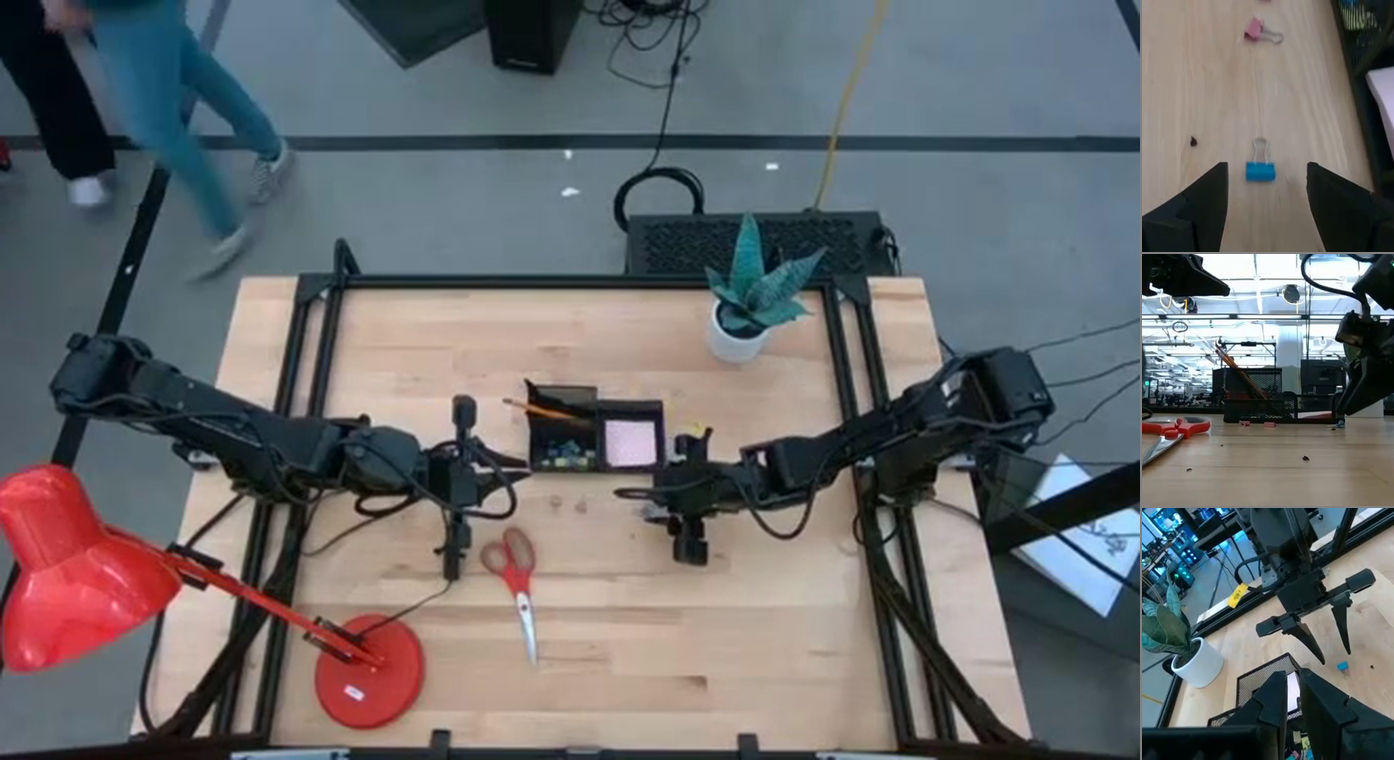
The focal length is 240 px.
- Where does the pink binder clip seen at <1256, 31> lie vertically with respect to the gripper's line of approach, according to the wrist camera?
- up by 64 mm
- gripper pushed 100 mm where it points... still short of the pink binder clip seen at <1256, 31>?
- no
